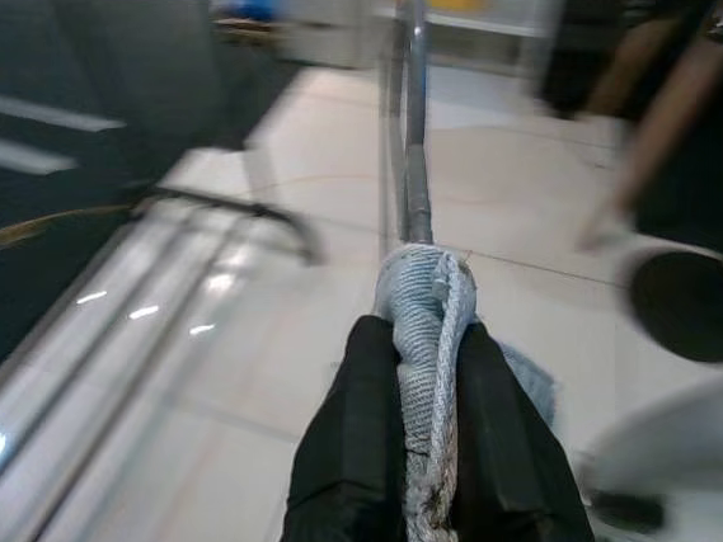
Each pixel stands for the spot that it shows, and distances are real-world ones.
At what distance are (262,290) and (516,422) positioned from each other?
1.065m

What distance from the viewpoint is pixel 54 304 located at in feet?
3.524

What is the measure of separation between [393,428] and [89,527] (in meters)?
0.960

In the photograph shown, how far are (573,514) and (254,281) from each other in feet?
3.579

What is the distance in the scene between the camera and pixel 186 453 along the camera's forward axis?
35.14 inches

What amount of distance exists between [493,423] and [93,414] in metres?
1.038

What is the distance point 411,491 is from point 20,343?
1168 mm

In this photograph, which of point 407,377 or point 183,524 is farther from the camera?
point 183,524

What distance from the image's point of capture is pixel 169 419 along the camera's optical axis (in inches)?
36.65

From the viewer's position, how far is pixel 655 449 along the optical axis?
512 mm

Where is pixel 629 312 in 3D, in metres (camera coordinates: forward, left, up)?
(1.097, -0.583, -0.091)

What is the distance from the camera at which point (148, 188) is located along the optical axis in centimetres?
116.8

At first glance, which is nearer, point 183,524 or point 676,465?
point 676,465

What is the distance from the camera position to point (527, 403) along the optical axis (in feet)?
0.231

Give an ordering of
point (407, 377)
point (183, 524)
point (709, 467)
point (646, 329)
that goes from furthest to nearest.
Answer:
point (646, 329)
point (183, 524)
point (709, 467)
point (407, 377)

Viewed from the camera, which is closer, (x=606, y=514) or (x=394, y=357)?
(x=394, y=357)

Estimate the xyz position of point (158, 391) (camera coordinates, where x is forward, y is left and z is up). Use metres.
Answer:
(0.964, 0.378, -0.224)

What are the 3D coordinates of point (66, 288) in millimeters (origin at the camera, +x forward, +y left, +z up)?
(1101, 625, -37)

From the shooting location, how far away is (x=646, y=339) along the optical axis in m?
1.054

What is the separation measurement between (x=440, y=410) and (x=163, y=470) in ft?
3.062

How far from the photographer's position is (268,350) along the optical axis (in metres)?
1.010

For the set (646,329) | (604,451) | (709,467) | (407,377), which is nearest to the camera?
(407,377)

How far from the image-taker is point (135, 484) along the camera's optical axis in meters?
0.866
